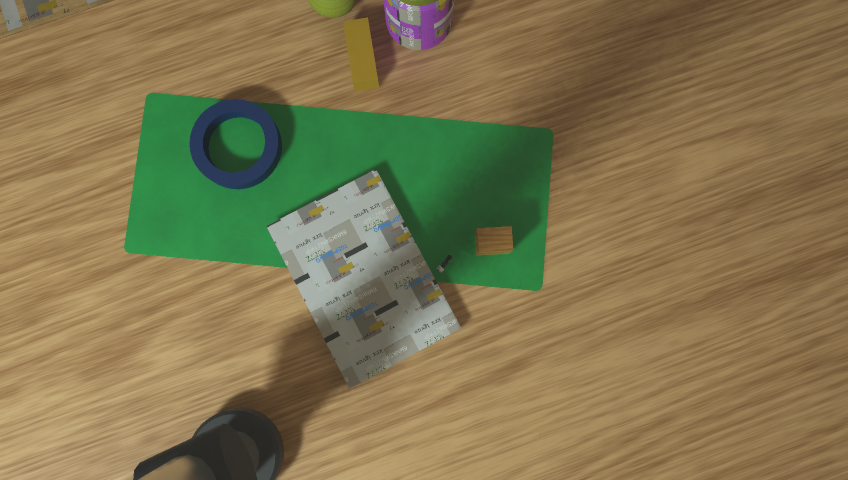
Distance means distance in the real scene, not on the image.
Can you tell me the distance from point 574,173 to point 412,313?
267 mm

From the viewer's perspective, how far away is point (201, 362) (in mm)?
861

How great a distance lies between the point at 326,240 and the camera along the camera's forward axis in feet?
2.83

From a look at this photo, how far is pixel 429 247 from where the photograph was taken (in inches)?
34.53

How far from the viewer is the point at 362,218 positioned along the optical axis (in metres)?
0.86

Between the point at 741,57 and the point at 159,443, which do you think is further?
the point at 741,57

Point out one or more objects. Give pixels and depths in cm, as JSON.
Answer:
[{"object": "block", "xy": [361, 54], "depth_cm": 87.9}, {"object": "book", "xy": [363, 278], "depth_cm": 85.6}]

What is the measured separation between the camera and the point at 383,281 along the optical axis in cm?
85.6

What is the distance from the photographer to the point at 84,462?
84.7 centimetres

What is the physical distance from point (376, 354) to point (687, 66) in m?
0.53

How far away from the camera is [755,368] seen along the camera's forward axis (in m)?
0.86

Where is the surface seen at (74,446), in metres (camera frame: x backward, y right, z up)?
(-0.849, -0.417, -0.246)

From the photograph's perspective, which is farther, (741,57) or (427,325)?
(741,57)

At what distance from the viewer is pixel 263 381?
858mm

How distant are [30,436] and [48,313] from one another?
14.7 cm

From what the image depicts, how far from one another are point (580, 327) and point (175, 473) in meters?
0.49

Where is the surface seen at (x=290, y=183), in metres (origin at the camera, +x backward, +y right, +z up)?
(-0.887, -0.166, 0.070)
